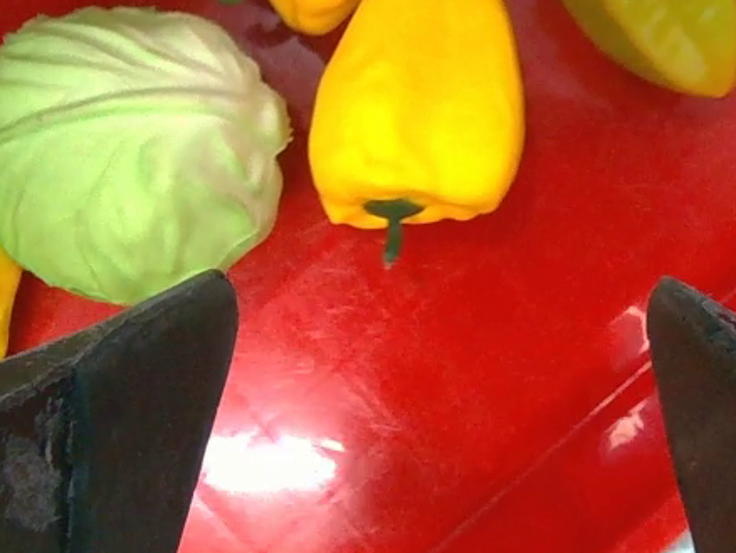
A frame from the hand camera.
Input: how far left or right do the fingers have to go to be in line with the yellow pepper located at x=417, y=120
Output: left: 0.010 m
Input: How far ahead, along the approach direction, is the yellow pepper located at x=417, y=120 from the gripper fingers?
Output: about 0.082 m
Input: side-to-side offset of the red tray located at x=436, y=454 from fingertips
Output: left: 0.007 m
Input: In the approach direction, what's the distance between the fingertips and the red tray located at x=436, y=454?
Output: about 0.027 m
